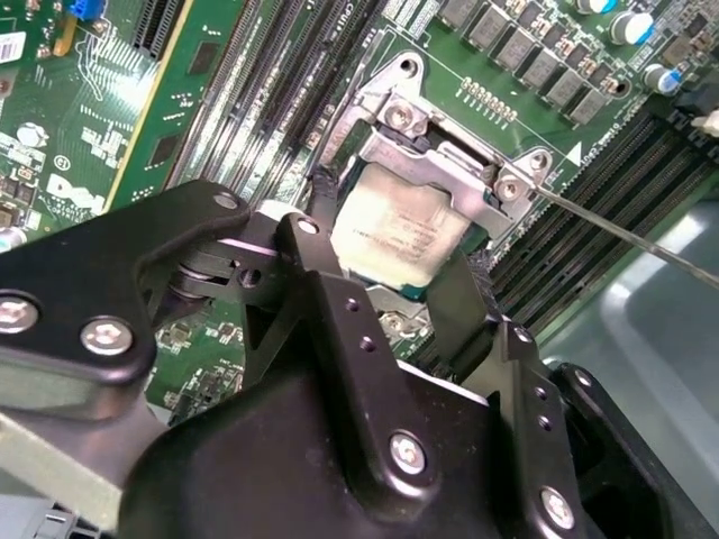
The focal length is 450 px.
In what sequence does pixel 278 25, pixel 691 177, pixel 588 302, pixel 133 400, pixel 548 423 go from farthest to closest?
pixel 588 302 → pixel 691 177 → pixel 278 25 → pixel 548 423 → pixel 133 400

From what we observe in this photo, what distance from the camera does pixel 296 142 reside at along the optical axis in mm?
147

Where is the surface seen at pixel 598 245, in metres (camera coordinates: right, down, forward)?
(0.092, -0.008, 0.170)

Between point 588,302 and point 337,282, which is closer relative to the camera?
point 337,282

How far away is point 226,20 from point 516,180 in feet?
0.33

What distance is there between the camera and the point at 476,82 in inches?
5.50

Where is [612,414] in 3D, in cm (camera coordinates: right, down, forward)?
(6.0, 3.4, 10.3)

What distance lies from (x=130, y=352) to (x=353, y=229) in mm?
107

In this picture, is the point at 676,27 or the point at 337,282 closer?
the point at 337,282

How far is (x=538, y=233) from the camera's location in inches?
6.46

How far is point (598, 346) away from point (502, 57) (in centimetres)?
11.7

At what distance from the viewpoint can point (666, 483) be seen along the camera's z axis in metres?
0.09

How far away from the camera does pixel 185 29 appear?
10.2 centimetres

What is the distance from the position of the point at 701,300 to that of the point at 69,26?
216 millimetres

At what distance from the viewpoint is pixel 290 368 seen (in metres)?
0.07

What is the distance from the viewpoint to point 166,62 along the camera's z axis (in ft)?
0.34

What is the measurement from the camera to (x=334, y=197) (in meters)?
0.14

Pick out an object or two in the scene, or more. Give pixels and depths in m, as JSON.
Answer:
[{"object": "silvery cpu cover", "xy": [448, 158], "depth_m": 0.142}, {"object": "thin locking lever", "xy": [652, 247], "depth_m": 0.110}]
